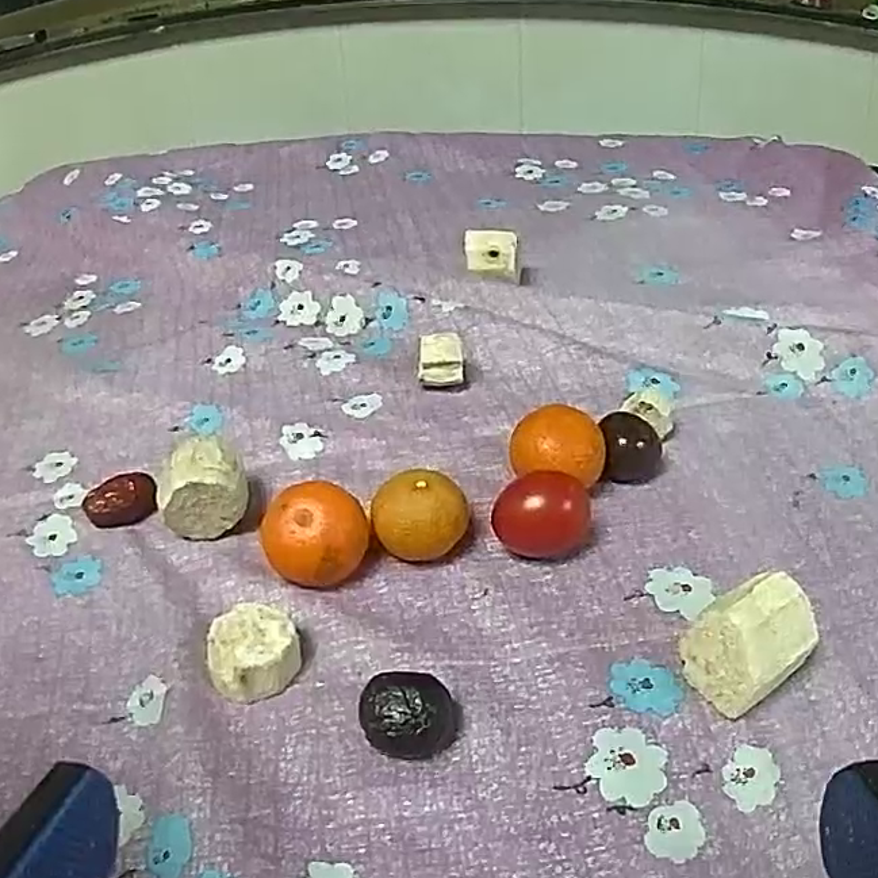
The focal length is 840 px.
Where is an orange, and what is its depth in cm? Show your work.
Pixel: (420, 512)
Endpoints: (371, 515), (468, 515)
Span in pixels = 468 − 371 = 97 px
Physical span ≈ 3.1 cm
Distance from the camera = focal length × physical span / span in pixels = 840 × 3.1 / 97 = 26.8 cm
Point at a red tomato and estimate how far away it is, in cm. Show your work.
Pixel: (540, 517)
Endpoints: (491, 514), (590, 514)
Span in pixels = 590 − 491 = 99 px
Physical span ≈ 3.1 cm
Distance from the camera = focal length × physical span / span in pixels = 840 × 3.1 / 99 = 26.3 cm
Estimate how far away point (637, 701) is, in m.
0.22
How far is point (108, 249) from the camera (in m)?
0.50
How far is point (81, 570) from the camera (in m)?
0.27
